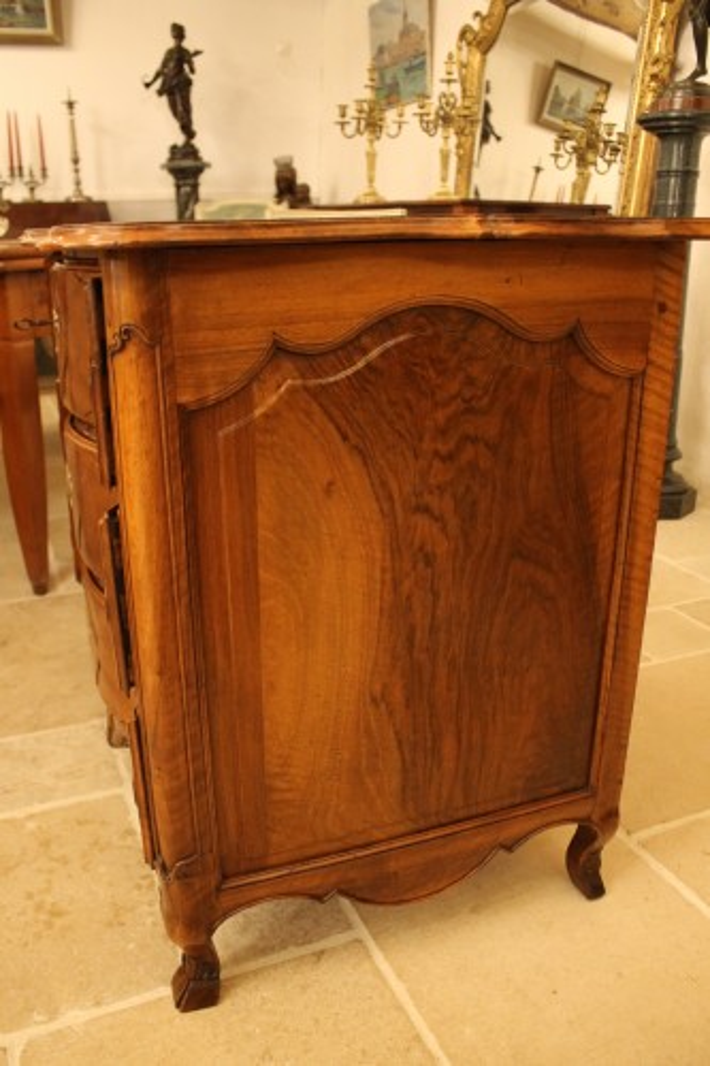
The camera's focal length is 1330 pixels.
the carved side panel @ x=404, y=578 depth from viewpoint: 1.5 m
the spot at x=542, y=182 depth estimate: 3.6 m
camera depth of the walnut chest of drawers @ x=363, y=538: 1.5 m
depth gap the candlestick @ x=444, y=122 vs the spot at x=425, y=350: 2.7 m
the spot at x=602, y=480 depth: 1.6 m
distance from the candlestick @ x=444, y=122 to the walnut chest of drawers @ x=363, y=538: 2.9 m
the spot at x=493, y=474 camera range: 1.5 m
